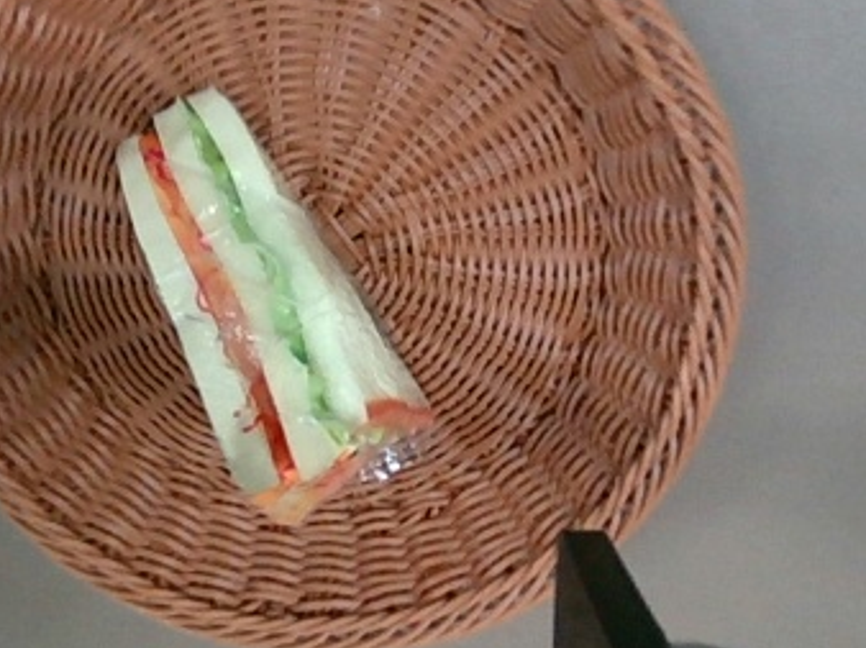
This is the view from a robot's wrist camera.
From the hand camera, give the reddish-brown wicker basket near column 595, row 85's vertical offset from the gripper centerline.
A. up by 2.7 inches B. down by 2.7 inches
A.

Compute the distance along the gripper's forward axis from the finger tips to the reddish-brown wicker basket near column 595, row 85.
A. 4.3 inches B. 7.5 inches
B.

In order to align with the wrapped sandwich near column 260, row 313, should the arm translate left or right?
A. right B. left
B.

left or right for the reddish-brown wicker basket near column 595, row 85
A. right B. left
A.

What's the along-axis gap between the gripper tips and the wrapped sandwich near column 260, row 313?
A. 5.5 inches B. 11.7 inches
A.

